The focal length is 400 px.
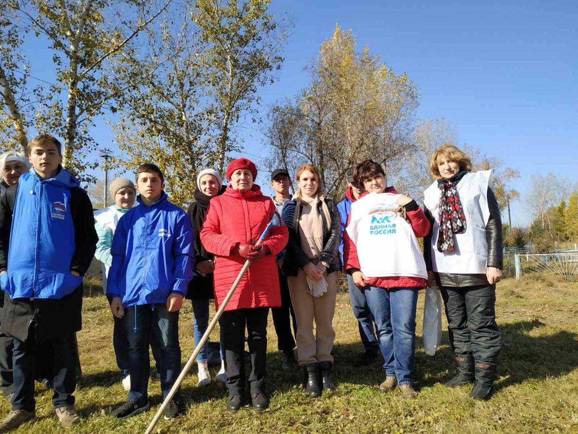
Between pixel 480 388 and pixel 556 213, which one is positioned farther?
pixel 556 213

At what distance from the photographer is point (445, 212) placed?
3701 mm

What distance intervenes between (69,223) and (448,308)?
11.4 ft

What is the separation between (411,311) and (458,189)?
1.20 m

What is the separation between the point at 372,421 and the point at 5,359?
336 cm

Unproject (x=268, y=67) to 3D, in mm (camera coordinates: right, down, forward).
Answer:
(-820, -5852, 15500)

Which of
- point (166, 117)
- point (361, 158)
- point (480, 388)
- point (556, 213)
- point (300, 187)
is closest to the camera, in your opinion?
point (480, 388)

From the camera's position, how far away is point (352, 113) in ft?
60.2

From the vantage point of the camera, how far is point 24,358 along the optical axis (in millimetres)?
3166

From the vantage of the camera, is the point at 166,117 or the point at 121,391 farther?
the point at 166,117

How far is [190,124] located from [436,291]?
451 inches

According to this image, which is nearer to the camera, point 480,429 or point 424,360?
point 480,429

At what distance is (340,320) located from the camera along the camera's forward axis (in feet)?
24.4

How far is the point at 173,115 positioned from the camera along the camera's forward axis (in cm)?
1292

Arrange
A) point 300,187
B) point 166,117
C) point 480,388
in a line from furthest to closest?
point 166,117 → point 300,187 → point 480,388

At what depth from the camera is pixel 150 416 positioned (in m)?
3.26

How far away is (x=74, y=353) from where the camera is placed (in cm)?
341

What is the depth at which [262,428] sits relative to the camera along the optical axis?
306cm

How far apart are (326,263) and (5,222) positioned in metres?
2.75

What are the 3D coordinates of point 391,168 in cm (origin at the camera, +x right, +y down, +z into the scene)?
(537, -256, 2070)

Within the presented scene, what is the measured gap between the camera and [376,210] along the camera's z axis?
12.4ft

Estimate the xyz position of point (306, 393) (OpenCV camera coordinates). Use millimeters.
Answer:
(160, 1647, 3705)

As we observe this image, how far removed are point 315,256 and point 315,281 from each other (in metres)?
0.25
